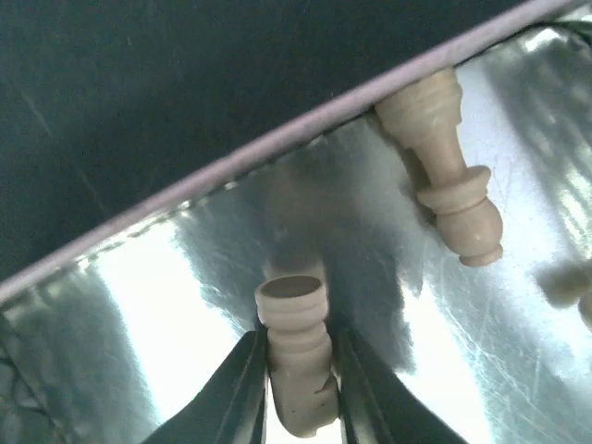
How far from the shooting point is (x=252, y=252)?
0.095 metres

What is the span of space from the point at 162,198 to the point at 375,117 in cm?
5.6

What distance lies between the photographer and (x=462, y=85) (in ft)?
0.277

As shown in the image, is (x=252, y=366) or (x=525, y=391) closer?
(x=252, y=366)

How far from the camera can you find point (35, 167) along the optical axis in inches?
3.80

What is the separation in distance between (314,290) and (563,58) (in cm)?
7.8

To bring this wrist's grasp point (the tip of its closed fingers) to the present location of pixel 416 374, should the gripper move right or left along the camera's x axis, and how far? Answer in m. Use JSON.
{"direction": "right", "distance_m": 0.031}

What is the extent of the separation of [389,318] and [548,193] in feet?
0.162

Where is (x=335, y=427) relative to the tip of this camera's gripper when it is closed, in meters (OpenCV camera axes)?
(0.009, 0.024, 0.005)

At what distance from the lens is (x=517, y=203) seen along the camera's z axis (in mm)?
88

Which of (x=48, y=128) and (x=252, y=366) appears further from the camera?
(x=48, y=128)

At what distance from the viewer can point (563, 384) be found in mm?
96

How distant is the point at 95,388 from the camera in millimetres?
104

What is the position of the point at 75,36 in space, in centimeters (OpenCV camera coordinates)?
(-5.4, -4.7, 9.0)

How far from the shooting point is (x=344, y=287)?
9.5 centimetres

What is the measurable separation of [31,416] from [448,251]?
4.92 inches

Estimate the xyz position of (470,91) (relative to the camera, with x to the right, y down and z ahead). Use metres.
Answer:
(0.042, -0.031, 0.085)

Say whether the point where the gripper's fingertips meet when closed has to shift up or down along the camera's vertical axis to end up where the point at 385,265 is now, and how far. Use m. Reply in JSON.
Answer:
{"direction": "up", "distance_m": 0.022}

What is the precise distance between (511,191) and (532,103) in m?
0.021

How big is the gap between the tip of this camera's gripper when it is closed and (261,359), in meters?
0.017

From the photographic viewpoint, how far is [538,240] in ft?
0.292

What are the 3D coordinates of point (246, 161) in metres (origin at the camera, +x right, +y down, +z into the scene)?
(-0.011, -0.015, 0.087)

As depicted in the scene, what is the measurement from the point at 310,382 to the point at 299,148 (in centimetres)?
5.6

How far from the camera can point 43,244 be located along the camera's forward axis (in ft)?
0.330

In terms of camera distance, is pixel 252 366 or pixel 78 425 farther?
pixel 78 425
